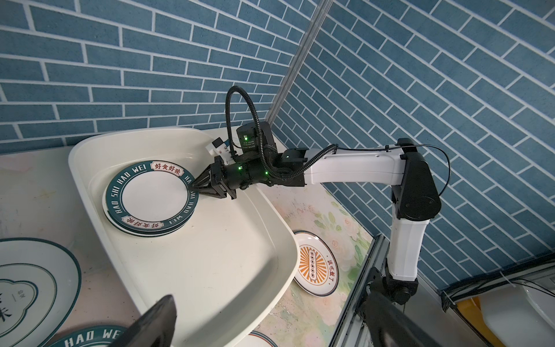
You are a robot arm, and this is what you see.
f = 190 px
Depth difference? pixel [358, 134] vs. pixel [385, 46]. (Unit: centimetres) Roughly is fine. Return JSON. Answer: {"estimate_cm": 13}
Find the distance between pixel [168, 108] and the camera. (Unit: centimetres) Roughly is fine. Return JSON. Answer: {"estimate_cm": 59}
how far away is pixel [451, 58] from the camera in this shot
(Unit: centimetres) Roughly is fine. Return JSON. Answer: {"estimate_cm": 58}
Roughly how far is pixel [39, 183] from pixel [358, 134] in the actual scene? (Unit: centimetres) Roughly is fine. Return JSON. Answer: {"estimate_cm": 93}
what's the real distance pixel [385, 46] to pixel [311, 223]
(Unit: centimetres) Roughly is fine. Return JSON. Answer: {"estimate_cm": 62}
Pixel [39, 183] and pixel [199, 126]: which one is nearer to the camera? Return JSON. Answer: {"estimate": "pixel [39, 183]"}
